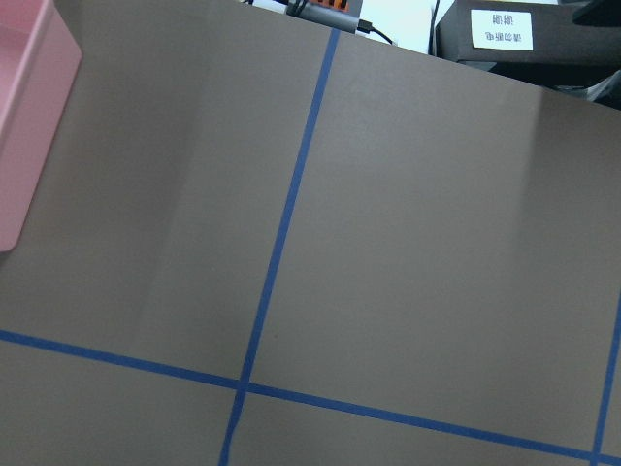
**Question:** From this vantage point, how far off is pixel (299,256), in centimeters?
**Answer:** 47.7 centimeters

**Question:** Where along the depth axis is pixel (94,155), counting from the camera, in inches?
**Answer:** 18.1 inches

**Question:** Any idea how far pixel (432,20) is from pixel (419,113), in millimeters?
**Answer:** 208 millimeters

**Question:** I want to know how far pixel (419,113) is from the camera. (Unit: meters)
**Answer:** 0.504 meters

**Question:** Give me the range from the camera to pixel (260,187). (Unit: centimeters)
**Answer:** 47.7 centimeters

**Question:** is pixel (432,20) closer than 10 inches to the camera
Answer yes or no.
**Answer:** no

